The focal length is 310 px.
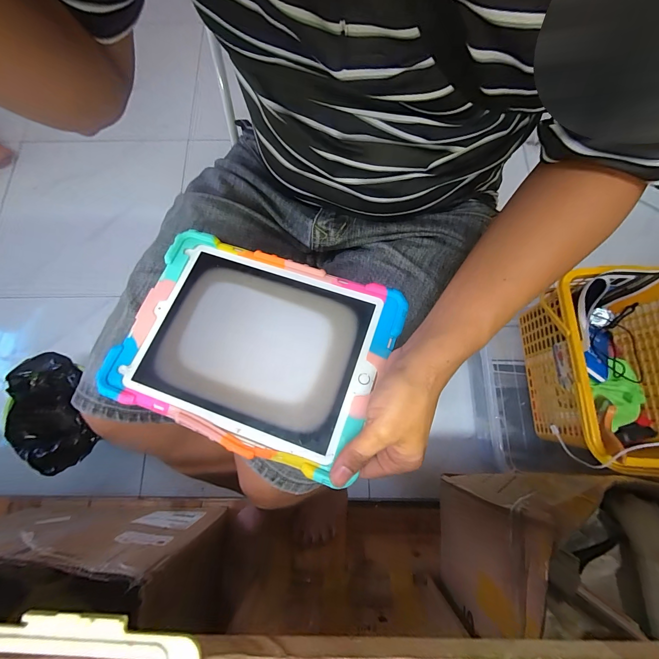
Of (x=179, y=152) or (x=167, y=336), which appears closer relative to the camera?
(x=167, y=336)

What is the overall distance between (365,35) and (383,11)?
14mm

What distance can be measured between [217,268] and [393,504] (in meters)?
0.620

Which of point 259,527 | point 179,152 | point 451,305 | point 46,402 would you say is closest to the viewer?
point 451,305

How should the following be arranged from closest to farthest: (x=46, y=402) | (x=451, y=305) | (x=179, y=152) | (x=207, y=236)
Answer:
(x=451, y=305)
(x=207, y=236)
(x=46, y=402)
(x=179, y=152)

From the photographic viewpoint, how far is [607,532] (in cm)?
53.3

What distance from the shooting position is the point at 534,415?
0.690m

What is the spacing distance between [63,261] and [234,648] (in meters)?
1.141

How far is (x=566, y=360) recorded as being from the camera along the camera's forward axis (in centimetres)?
57.8

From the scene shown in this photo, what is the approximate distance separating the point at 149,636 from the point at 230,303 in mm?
246

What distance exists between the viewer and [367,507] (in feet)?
2.195

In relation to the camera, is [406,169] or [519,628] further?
[519,628]

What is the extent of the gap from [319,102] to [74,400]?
0.363 m

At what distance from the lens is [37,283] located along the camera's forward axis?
3.003ft

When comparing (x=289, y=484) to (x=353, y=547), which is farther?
(x=353, y=547)

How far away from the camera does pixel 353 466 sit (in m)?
0.248

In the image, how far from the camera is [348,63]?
0.194 meters

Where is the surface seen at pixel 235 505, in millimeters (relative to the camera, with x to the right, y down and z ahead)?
(-200, 375, 661)

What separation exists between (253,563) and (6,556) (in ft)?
1.203

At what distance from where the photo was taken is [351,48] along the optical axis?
0.618ft

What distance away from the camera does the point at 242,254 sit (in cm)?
33.4

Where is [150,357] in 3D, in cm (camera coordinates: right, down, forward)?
(-17.5, 2.8, 30.4)

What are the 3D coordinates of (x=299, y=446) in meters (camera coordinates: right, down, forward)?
(-0.026, 0.102, 0.270)
